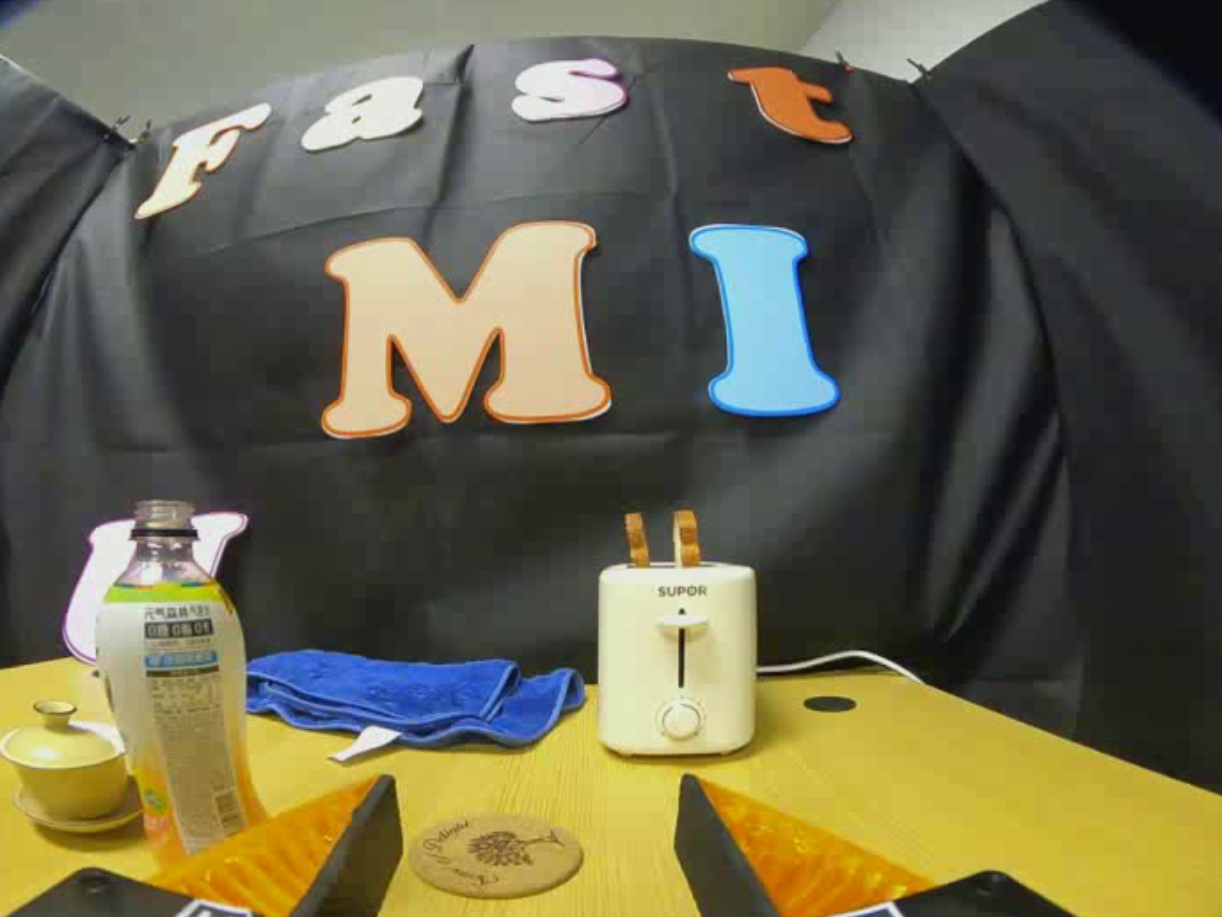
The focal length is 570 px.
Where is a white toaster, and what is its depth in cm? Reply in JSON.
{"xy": [672, 610], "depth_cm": 45.5}
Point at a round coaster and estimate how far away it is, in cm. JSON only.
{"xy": [499, 853], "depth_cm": 29.0}
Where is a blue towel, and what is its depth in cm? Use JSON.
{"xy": [333, 690], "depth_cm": 56.8}
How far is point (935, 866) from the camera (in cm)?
21.3
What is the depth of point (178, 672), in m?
0.18
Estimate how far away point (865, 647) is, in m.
0.69
